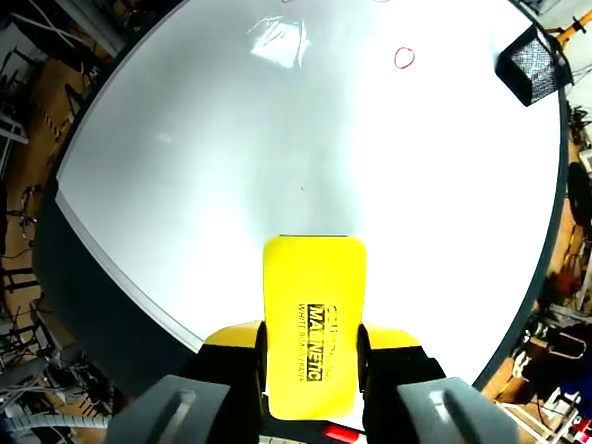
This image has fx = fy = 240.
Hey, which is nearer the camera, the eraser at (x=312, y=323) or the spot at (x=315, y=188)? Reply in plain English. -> The eraser at (x=312, y=323) is nearer.
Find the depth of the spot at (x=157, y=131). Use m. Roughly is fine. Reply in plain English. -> I'd say 0.19 m.
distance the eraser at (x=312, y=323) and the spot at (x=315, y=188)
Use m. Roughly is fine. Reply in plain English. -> roughly 0.11 m
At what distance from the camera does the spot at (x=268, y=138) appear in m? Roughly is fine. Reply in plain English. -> Close to 0.19 m.
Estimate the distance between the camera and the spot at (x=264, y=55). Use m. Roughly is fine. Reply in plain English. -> It's about 0.19 m away.
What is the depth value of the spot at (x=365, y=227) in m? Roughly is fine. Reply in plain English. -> 0.18 m, roughly.
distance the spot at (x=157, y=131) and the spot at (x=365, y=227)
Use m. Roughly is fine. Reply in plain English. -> It comes to 0.21 m.
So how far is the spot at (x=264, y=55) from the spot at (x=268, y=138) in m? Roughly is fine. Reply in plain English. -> Close to 0.09 m.
